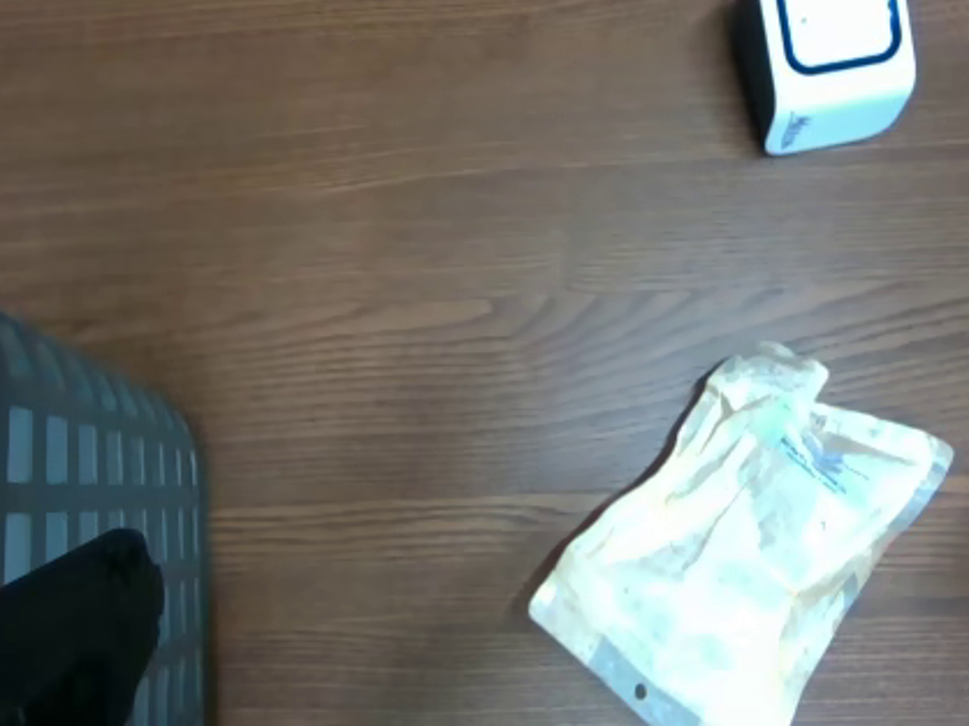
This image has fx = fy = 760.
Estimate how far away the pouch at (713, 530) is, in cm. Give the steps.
Real span ≈ 13.7 cm
Edge pixels: (636, 481), (845, 614)
Span in the image = sqrt((845 - 636)^2 + (614 - 481)^2) = 248 px
Distance from the camera = focal length * real span / span in the image = 760 * 13.7 / 248 = 42.0 cm
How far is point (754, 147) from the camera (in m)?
0.513
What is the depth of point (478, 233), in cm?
50.1
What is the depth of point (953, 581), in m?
0.445
